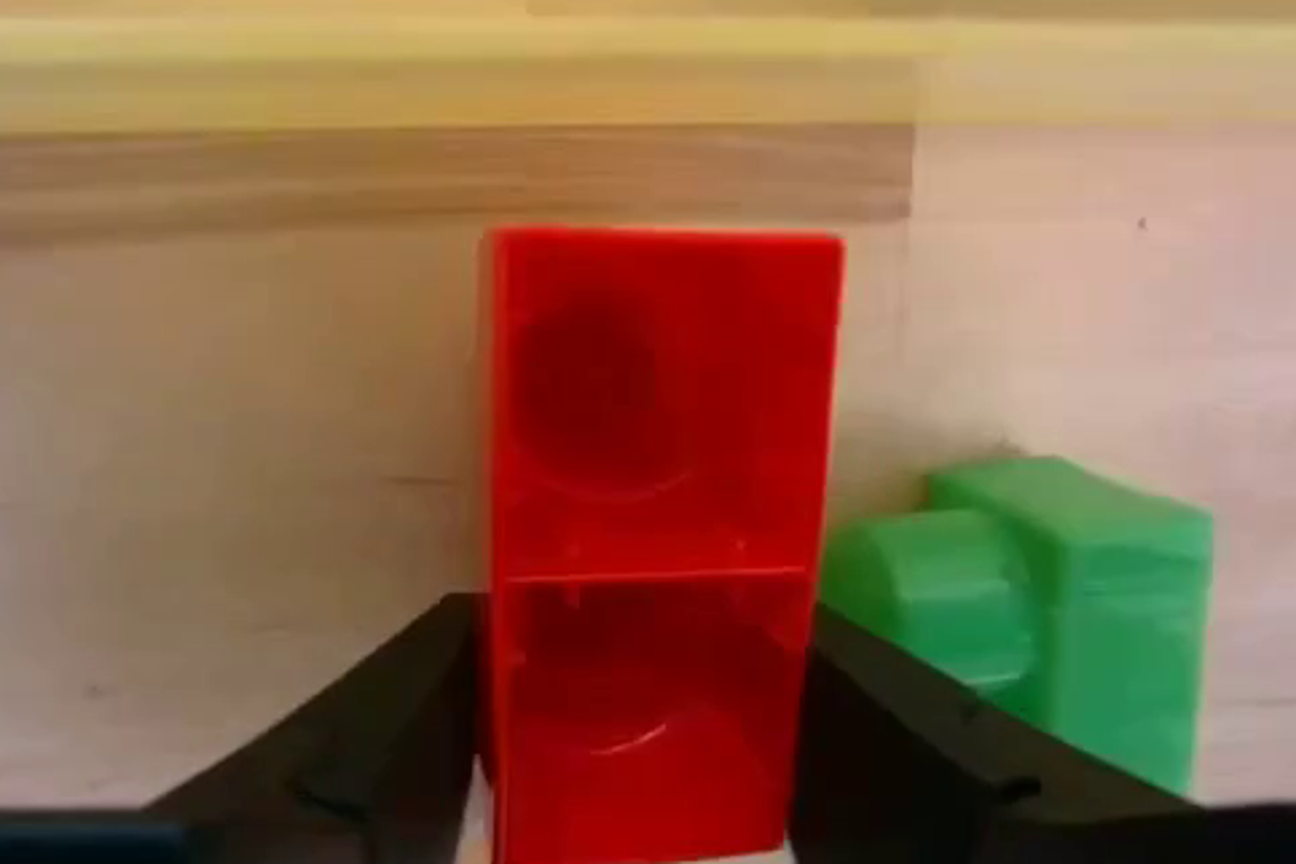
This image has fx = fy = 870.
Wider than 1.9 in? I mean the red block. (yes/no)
no
